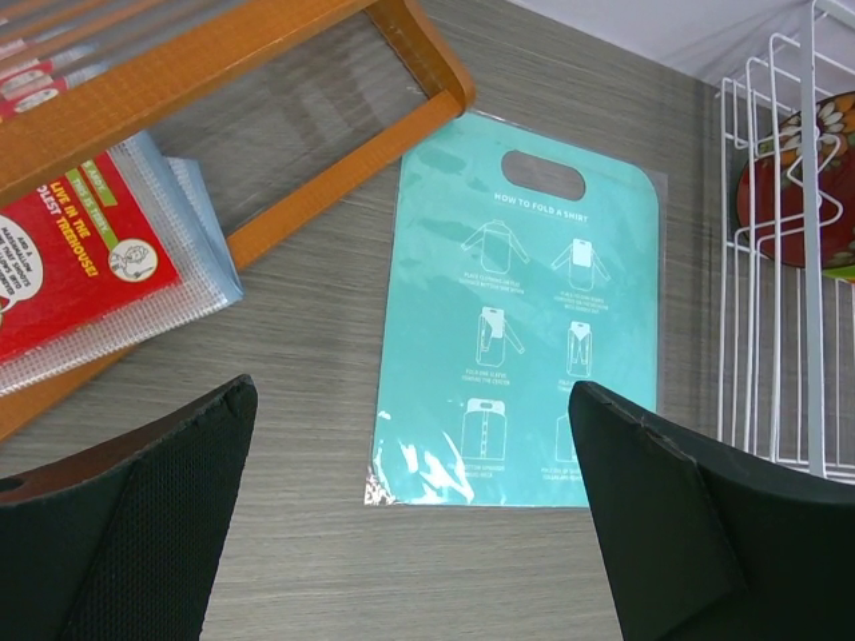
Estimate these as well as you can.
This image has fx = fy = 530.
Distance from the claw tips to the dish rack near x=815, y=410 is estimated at 0.356 metres.
